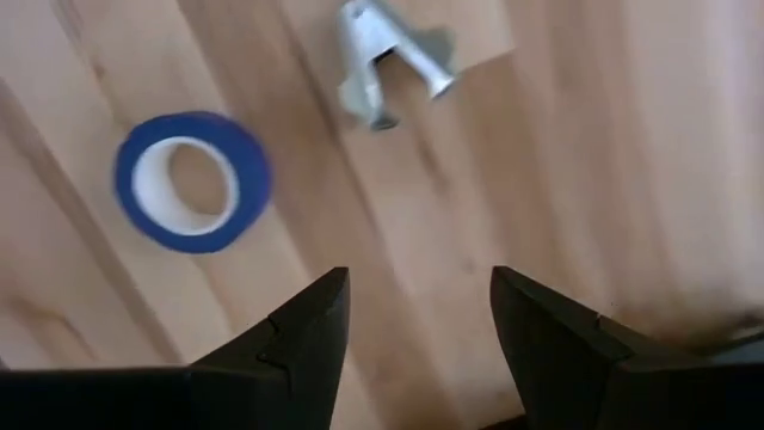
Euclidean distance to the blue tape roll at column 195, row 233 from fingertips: 120 millimetres
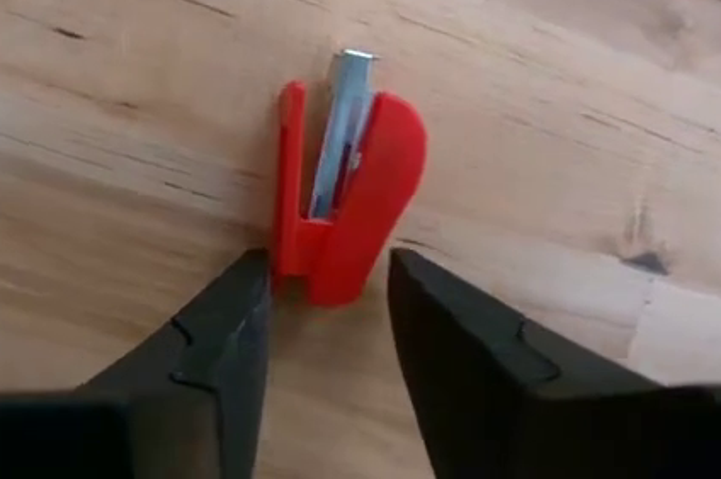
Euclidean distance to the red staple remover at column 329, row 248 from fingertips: 6 millimetres
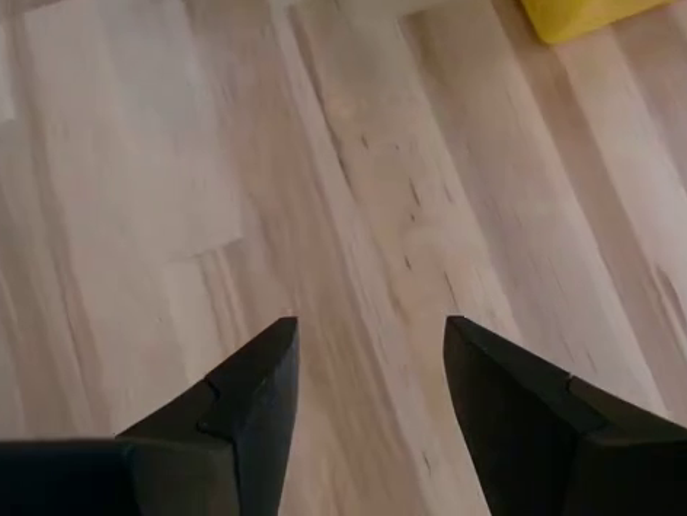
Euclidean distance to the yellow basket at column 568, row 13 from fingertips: 160 millimetres
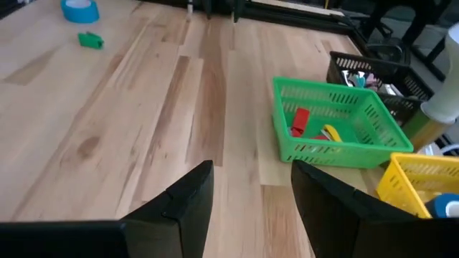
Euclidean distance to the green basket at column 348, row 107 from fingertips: 288 millimetres
